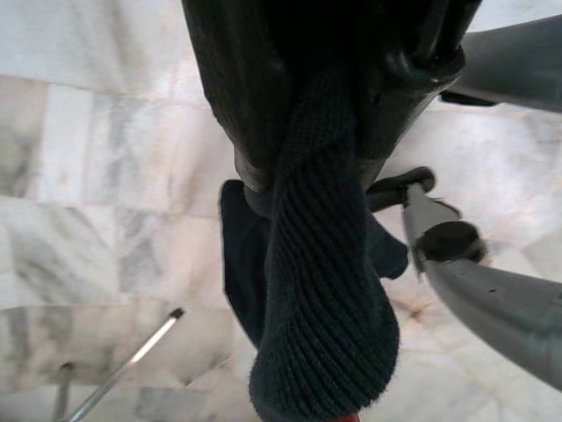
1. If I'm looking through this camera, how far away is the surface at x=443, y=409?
101.7 centimeters
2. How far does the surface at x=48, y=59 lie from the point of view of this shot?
76.1 centimeters
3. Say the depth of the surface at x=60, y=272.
94.6 centimeters
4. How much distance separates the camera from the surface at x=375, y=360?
5.7 centimeters
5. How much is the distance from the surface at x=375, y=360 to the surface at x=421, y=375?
109.0 centimeters
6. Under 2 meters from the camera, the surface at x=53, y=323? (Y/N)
Y
